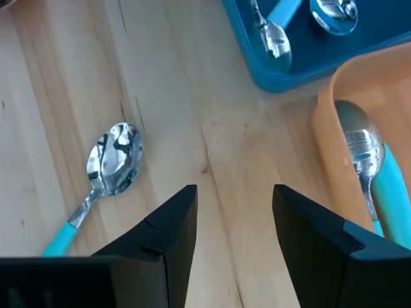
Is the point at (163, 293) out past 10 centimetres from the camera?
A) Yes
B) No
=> B
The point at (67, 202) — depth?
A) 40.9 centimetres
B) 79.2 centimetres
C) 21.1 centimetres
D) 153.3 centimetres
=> C
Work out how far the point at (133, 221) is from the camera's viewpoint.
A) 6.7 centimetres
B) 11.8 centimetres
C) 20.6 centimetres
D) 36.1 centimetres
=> C
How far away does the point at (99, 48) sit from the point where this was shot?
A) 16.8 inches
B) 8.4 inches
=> B
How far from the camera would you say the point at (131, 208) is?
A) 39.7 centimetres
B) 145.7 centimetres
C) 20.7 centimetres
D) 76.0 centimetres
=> C
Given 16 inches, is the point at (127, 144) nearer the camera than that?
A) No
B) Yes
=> B
